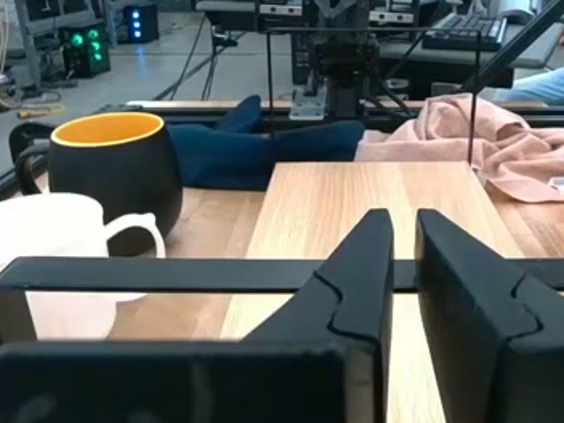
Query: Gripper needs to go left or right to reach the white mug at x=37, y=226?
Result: The answer is left.
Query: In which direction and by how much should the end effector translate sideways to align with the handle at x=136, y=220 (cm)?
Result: Just about 16.0 centimeters to the left.
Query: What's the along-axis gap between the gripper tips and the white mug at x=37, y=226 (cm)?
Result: Around 18.6 centimeters forward.
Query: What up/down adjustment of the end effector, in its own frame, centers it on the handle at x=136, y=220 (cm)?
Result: The up/down offset of the handle at x=136, y=220 from the tool axis, in the gripper frame, is 11.2 centimeters down.
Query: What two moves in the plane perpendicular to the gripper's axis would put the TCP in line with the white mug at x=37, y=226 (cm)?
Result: Move 20.9 centimeters to the left and 10.1 centimeters down.
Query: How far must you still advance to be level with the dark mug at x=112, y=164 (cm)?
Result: 28.1 centimeters along the approach axis.
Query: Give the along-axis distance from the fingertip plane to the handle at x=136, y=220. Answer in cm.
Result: 21.6 centimeters forward.
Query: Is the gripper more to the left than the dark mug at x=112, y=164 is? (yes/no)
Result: no
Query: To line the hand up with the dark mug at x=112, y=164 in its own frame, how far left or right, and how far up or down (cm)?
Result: In the tool frame, pointing the fingers straight at the dark mug at x=112, y=164 calls for a shift of 20.3 centimeters to the left and 9.7 centimeters down.
